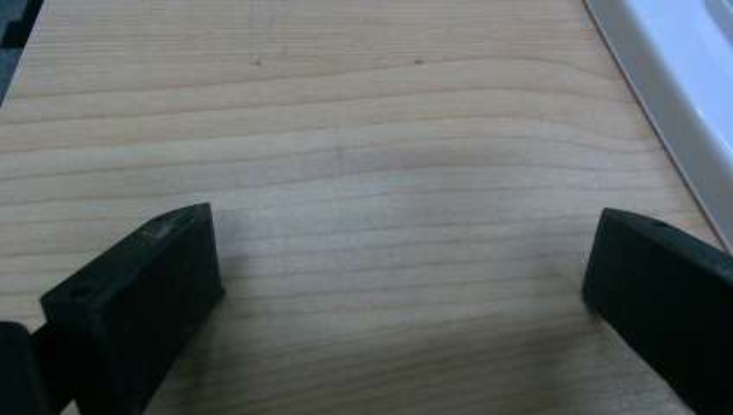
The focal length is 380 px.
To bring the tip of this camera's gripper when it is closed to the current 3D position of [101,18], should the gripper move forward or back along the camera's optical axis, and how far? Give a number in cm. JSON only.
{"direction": "forward", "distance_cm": 2.3}

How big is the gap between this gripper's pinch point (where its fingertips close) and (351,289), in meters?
0.026

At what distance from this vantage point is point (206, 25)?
135mm

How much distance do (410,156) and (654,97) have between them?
83mm

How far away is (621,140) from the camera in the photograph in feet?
0.379

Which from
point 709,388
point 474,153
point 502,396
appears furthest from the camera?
point 474,153

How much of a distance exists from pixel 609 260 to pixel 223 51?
0.131 metres

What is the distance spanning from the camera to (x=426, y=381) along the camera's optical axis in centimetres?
8.7

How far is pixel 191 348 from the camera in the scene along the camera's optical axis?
0.090 meters

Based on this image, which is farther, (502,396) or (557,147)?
(557,147)

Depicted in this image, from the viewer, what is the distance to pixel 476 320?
93 millimetres

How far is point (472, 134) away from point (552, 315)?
5.6 centimetres

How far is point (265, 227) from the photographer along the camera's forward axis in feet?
0.338

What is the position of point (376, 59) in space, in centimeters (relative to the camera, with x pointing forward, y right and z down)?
(12.8, 0.3, -5.1)

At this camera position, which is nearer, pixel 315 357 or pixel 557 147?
pixel 315 357

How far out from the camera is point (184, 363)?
0.290ft

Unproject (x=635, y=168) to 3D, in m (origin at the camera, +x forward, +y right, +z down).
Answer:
(0.111, 0.080, -0.012)

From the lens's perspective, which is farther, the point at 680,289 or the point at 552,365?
the point at 552,365

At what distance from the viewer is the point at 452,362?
8.9cm

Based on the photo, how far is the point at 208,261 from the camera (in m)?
0.080

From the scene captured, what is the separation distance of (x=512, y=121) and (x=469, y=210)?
3.5 centimetres

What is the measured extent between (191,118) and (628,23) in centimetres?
15.0

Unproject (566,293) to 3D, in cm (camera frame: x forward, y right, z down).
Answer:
(9.6, 5.1, 2.2)

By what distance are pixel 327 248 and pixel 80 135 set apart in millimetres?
86

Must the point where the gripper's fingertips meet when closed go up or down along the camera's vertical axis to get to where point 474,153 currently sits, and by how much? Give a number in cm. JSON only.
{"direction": "up", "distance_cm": 2.4}

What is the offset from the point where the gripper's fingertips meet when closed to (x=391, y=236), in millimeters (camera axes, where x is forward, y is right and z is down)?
(-11, -3, 0)

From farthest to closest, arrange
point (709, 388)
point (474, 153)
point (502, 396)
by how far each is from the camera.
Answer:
point (474, 153) > point (502, 396) > point (709, 388)
